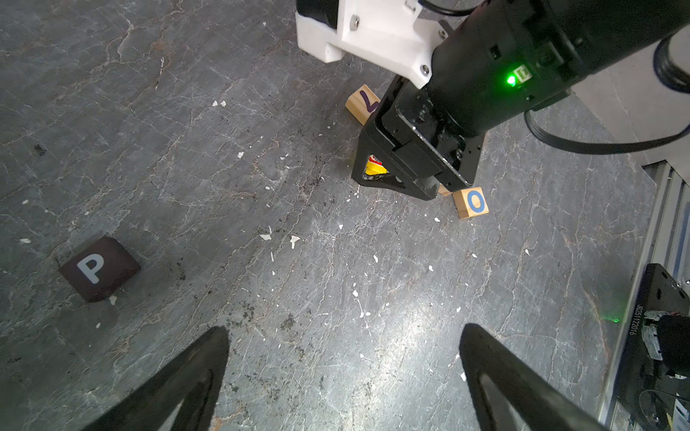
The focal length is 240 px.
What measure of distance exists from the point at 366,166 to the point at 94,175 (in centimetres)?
21.3

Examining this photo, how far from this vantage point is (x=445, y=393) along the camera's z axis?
223 millimetres

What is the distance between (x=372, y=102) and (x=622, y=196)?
1.420 ft

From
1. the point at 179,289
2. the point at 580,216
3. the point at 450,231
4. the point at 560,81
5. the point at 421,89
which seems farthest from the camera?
the point at 580,216

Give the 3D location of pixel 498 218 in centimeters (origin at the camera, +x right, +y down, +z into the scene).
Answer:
(18.8, 1.5, 29.5)

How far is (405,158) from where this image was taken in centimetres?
15.0

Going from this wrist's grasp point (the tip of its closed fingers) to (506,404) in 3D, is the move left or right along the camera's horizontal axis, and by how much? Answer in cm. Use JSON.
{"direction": "right", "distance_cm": 5.4}

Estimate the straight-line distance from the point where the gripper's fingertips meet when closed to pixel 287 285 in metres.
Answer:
0.12

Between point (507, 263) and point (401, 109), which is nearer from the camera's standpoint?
point (401, 109)

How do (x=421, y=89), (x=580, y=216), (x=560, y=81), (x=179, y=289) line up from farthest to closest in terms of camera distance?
1. (x=580, y=216)
2. (x=179, y=289)
3. (x=421, y=89)
4. (x=560, y=81)

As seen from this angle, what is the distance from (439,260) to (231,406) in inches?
8.55

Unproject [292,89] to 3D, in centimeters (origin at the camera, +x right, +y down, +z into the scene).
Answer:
(-5.6, -11.5, 25.7)

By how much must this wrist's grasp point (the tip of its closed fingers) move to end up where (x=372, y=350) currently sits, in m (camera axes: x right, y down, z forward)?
(0.025, 0.070, 0.119)

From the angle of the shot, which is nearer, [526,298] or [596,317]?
[526,298]

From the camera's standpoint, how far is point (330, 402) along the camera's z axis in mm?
195

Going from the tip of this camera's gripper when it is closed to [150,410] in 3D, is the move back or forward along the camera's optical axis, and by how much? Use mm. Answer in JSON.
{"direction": "back", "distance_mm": 35}

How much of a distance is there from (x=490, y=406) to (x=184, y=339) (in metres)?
0.20

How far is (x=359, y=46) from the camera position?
135 millimetres

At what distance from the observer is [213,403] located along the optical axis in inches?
3.45

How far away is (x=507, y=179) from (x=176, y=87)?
0.39 meters

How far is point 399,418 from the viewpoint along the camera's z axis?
0.679 ft

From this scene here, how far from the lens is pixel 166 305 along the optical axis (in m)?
0.18

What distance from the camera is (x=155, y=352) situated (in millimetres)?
172

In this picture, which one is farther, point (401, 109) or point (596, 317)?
point (596, 317)

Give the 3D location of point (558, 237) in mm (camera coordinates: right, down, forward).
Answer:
(281, 40, 316)

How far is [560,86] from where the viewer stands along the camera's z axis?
10.9cm
